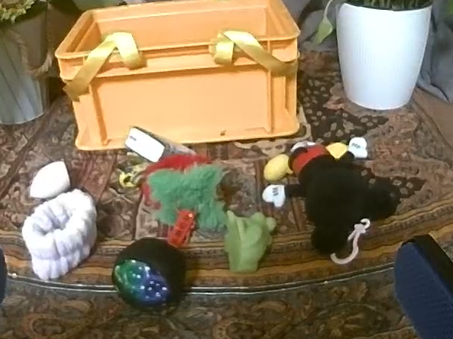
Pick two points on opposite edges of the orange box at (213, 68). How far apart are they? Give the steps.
Physical size ≈ 28.5 cm
Edge pixels: (61, 80), (298, 62)
Size in pixels = √((298 − 61)² + (80 − 62)²) = 238 px
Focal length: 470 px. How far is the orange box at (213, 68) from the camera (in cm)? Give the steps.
Depth = focal length × physical size / size in pixels = 470 × 28.5 / 238 = 56.3 cm
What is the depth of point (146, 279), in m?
0.35
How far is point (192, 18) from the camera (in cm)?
69.7
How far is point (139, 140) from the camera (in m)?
0.52
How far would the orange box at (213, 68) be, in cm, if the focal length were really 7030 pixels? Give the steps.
Depth = focal length × physical size / size in pixels = 7030 × 28.5 / 238 = 841.8 cm
